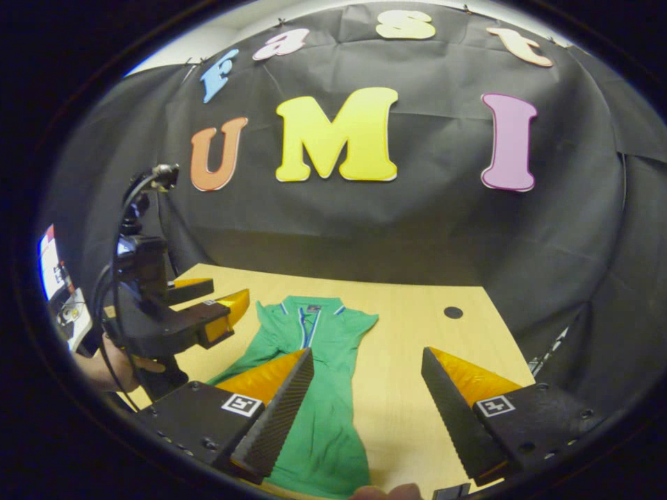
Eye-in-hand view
proximity winner pixel (331, 436) vs pixel (319, 355): pixel (331, 436)
farther from lens, pixel (386, 204) or pixel (240, 151): pixel (240, 151)
proximity winner pixel (215, 176) vs pixel (310, 439): pixel (310, 439)
pixel (365, 185) distance from lens: 0.55 metres
Euclidean pixel (386, 204)–pixel (215, 176): 0.61 metres
